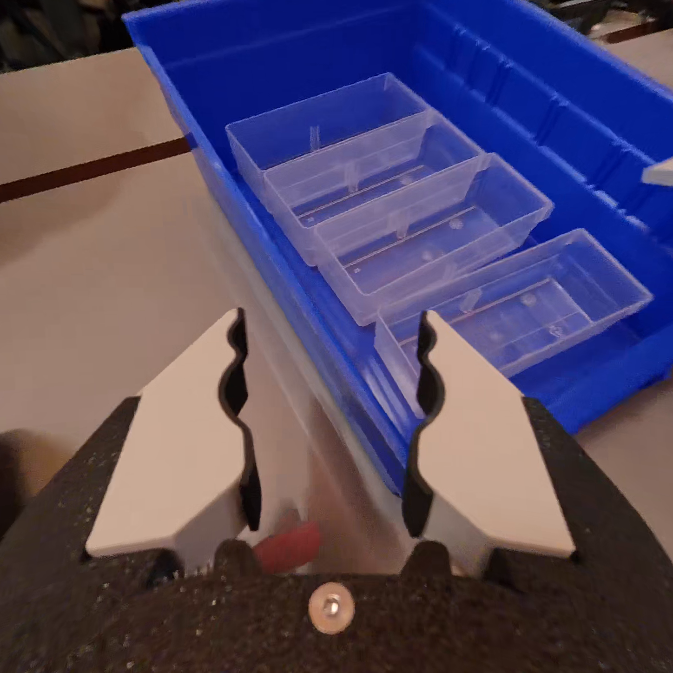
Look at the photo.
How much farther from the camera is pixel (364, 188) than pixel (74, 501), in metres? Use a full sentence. The additional distance from the camera to pixel (364, 188), beyond pixel (74, 501), is 0.227 m.
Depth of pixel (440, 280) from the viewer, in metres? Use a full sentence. Along the camera's viewing axis, pixel (440, 280) is 0.236 m out.
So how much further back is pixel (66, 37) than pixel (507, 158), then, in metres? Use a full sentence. With pixel (507, 158) set to zero depth, pixel (66, 37) sits at 1.191 m.
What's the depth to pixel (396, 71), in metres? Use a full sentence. Relative to the camera, pixel (396, 71) sits at a depth of 0.308 m.
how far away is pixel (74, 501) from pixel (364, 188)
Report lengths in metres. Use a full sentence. Pixel (364, 188) and pixel (74, 501) sit about 0.277 m from each other.
